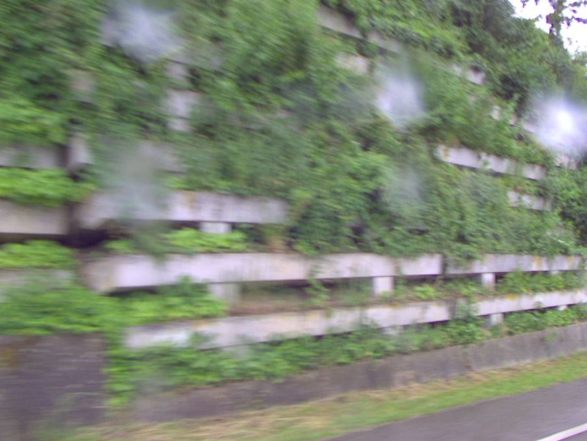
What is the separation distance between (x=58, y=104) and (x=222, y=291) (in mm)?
2297

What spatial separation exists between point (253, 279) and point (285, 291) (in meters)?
0.64

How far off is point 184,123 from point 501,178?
626 centimetres

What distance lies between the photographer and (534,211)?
11.6 m

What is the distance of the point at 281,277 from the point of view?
6.72 m

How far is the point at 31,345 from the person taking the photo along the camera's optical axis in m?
4.78

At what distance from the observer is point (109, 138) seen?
6061 millimetres

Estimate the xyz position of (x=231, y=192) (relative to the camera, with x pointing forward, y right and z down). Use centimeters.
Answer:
(651, -62, -26)

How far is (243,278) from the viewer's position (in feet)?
20.8

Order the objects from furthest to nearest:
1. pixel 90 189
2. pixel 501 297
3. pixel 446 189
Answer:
pixel 501 297
pixel 446 189
pixel 90 189

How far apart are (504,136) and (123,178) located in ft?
25.3

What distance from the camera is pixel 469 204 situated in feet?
31.0

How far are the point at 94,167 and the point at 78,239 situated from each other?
3.32 ft

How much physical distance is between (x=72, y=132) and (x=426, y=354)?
4.67 metres

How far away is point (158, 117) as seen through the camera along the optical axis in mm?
6530

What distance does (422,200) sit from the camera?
28.0 feet

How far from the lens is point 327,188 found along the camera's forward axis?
281 inches

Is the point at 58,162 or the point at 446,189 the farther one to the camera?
the point at 446,189

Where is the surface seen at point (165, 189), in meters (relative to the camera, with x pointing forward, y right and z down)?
(5.95, -1.17, -0.27)

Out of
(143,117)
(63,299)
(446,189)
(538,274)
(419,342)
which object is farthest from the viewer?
(538,274)

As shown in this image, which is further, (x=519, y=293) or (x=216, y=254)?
(x=519, y=293)

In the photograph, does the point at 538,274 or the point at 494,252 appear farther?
the point at 538,274

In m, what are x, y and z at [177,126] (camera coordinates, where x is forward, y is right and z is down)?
(6.81, -1.20, -0.94)
